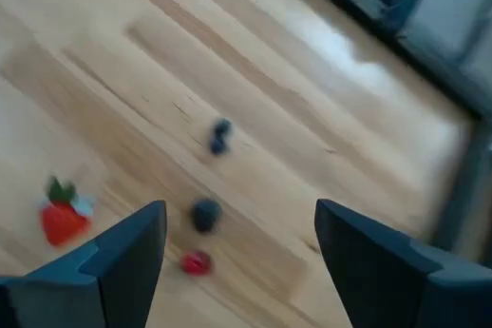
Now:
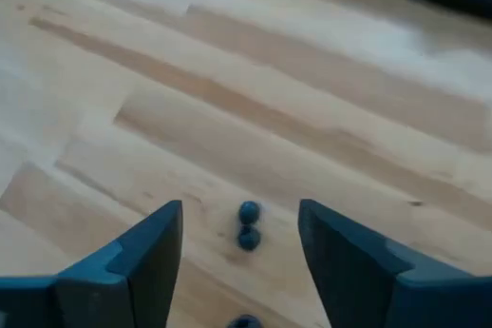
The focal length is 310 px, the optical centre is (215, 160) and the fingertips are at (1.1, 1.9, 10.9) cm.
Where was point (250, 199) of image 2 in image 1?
[222, 117]
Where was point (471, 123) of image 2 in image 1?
[370, 112]
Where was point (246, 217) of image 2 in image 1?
[218, 129]
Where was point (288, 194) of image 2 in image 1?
[249, 123]
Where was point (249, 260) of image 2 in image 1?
[215, 164]
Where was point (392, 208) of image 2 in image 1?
[316, 151]
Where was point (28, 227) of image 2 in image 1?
[27, 98]
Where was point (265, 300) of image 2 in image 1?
[222, 195]
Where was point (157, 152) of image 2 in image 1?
[155, 67]
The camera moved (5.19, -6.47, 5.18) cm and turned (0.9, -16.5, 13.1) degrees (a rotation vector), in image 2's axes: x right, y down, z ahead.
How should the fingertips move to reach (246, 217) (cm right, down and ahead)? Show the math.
Same point in image 1: (218, 129)
Lens distortion: small
Without the rotation = (218, 129) rotated by (-0.9, 16.5, -13.1) degrees = (302, 122)
Disparity in y = 122 - 217 = -95 px
Pixels from centre = 122 - 160 = -38 px
Depth = (focal length * move down - pixels from centre * move ahead) / disparity = (310 * (-6.47) - (-38) * 5.18) / (-95) = (-2005.7 - (-196.84)) / (-95) = -1808.86 / (-95) = 19.0 cm
Right of the camera = (x - centre x) * depth / focal length = (246 - 215) * 19.0 / 310 = 1.9 cm
Down from the camera = (y - centre y) * depth / focal length = (217 - 160) * 19.0 / 310 = 3.5 cm
Offset = (right, down, depth) - fingertips = (1.9, 3.5, 19.0) - (1.1, 1.9, 10.9) = (0.8, 1.6, 8.1) cm
Is that point where the fingertips would close? no
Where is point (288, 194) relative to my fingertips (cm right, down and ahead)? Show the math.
Same point in image 1: (249, 123)
Lens distortion: small
Without the rotation = (249, 123) rotated by (-0.9, 16.5, -13.1) degrees = (334, 107)
Disparity in y = 107 - 194 = -87 px
Pixels from centre = 107 - 160 = -53 px
Depth = (focal length * move down - pixels from centre * move ahead) / disparity = (310 * (-6.47) - (-53) * 5.18) / (-87) = (-2005.7 - (-274.54)) / (-87) = -1731.16 / (-87) = 19.9 cm
Right of the camera = (x - centre x) * depth / focal length = (288 - 215) * 19.9 / 310 = 4.7 cm
Down from the camera = (y - centre y) * depth / focal length = (194 - 160) * 19.9 / 310 = 2.2 cm
Offset = (right, down, depth) - fingertips = (4.7, 2.2, 19.9) - (1.1, 1.9, 10.9) = (3.6, 0.3, 9.0) cm
Is that point where the fingertips would close? no
